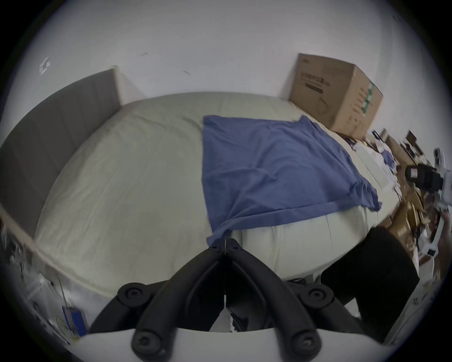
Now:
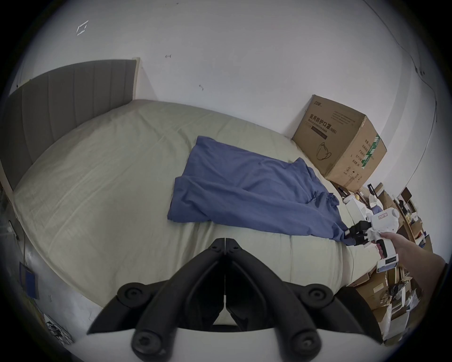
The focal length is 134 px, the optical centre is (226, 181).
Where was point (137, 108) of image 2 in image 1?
[131, 111]
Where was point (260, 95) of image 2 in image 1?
[247, 65]
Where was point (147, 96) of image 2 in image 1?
[135, 97]
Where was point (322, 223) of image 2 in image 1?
[340, 171]
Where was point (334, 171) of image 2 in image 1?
[338, 122]
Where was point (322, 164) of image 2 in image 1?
[324, 117]
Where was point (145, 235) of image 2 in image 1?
[189, 216]
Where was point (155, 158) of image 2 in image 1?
[170, 146]
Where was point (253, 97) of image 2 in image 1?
[241, 69]
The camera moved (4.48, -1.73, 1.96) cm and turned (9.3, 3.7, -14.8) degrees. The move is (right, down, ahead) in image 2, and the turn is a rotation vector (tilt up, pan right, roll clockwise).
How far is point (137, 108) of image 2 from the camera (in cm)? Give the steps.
In image 1: (131, 111)
Lens distortion: too large to triangulate
Depth by eye: about 65.8 cm
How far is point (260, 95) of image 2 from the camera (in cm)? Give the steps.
In image 1: (247, 65)
Lens distortion: too large to triangulate
Depth by eye: about 93.0 cm
